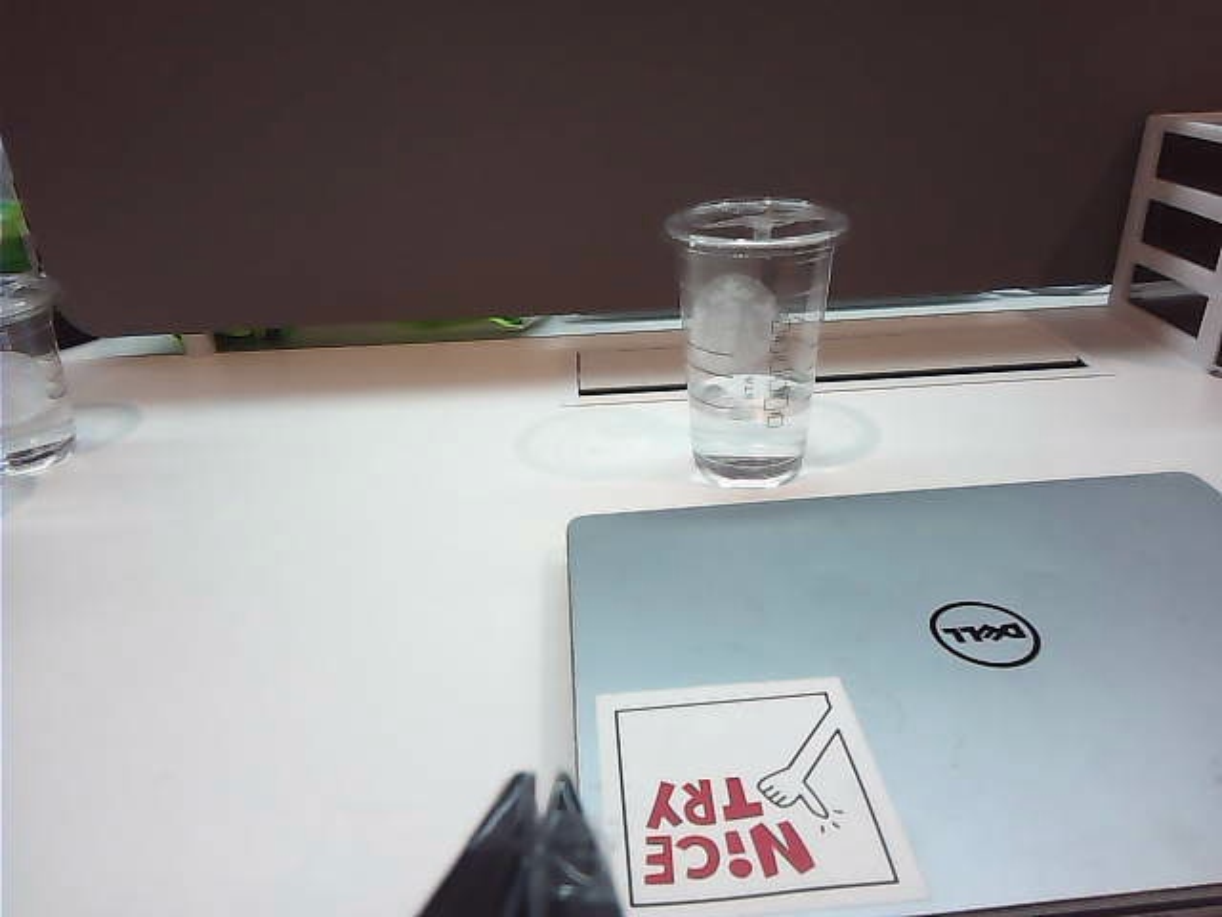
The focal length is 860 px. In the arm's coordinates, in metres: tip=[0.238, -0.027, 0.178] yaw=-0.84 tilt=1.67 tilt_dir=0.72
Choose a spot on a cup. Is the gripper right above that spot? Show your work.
Cup: pixel (755, 344)
Going straight down, the gripper lands: below the picture
Gap right in the picture ~ 0.069 m
Gap up in the picture ~ 0.365 m
Picture right, in the arm's axes = (cos(yaw), sin(yaw)) = (cos(-0.84), sin(-0.84)) = (0.667, -0.745)
Picture up, in the arm's axes = (-sin(yaw), cos(yaw)) = (0.745, 0.667)
Move = gap right * picture right + gap up * picture up = 0.069 * (0.667, -0.745) + 0.365 * (0.745, 0.667) = (0.318, 0.192) m
Goal = tip + move = (0.238, -0.027) + (0.318, 0.192) = (0.556, 0.165) m
Distance to move = sqrt(0.318**2 + 0.192**2) = 0.371 m
Lined up (within 0.02 m)? 0.371 >= 0.02, so no
